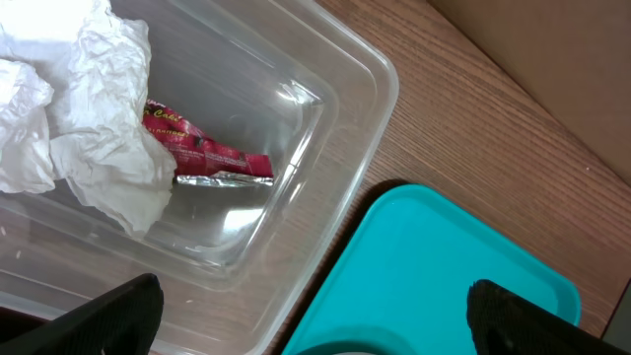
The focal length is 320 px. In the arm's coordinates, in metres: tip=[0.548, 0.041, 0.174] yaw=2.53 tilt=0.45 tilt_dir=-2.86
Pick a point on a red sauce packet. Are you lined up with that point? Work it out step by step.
Red sauce packet: at (213, 166)
Where the gripper would land: (252, 196)
Offset right in the picture ≈ -0.030 m
Offset up in the picture ≈ 0.028 m
Picture right, in the arm's axes = (cos(yaw), sin(yaw)) = (cos(2.53), sin(2.53)) = (-0.819, 0.574)
Picture up, in the arm's axes = (-sin(yaw), cos(yaw)) = (-0.574, -0.819)
Move = offset right × picture right + offset up × picture up = -0.030 × (-0.819, 0.574) + 0.028 × (-0.574, -0.819) = (0.008, -0.040) m
Target = tip + move = (0.548, 0.041) + (0.008, -0.040) = (0.556, 0.001) m
Length of the move = √(0.008² + (-0.040)²) = 0.041 m
Lined up (within 0.02 m)? 0.041 ≥ 0.02, so no
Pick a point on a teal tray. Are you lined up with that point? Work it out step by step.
Teal tray: at (388, 307)
Where the gripper would land: (252, 196)
Offset right in the picture ≈ 0.131 m
Offset up in the picture ≈ -0.115 m
Picture right, in the arm's axes = (cos(yaw), sin(yaw)) = (cos(2.53), sin(2.53)) = (-0.819, 0.574)
Picture up, in the arm's axes = (-sin(yaw), cos(yaw)) = (-0.574, -0.819)
Move = offset right × picture right + offset up × picture up = 0.131 × (-0.819, 0.574) + (-0.115) × (-0.574, -0.819) = (-0.041, 0.169) m
Target = tip + move = (0.548, 0.041) + (-0.041, 0.169) = (0.507, 0.210) m
Length of the move = √((-0.041)² + 0.169²) = 0.174 m
Lined up (within 0.02 m)? 0.174 ≥ 0.02, so no
